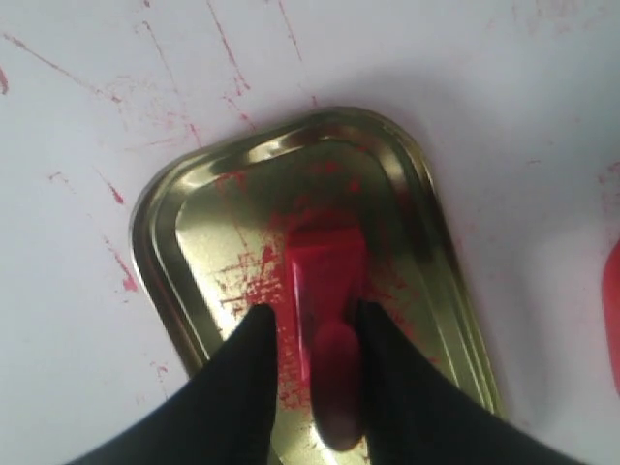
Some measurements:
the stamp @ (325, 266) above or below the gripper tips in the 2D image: above
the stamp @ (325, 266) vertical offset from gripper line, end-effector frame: up: 15 millimetres
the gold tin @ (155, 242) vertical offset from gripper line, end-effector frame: up: 14 millimetres
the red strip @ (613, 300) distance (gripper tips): 89 millimetres
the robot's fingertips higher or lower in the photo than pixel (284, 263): lower
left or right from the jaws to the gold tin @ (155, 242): left
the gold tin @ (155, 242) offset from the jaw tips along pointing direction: 27 millimetres
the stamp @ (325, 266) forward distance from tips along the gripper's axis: 9 millimetres
